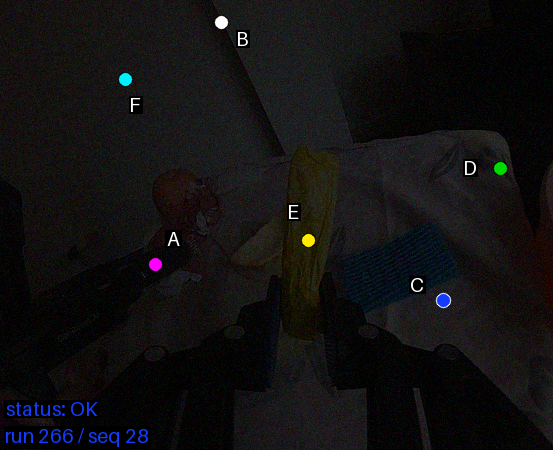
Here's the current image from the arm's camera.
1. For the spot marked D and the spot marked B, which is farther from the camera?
The spot marked B
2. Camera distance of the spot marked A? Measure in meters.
0.153 m
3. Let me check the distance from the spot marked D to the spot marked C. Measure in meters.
0.160 m
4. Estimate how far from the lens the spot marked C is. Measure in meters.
0.162 m
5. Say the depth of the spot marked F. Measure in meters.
0.783 m
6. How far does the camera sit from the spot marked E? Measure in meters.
0.113 m
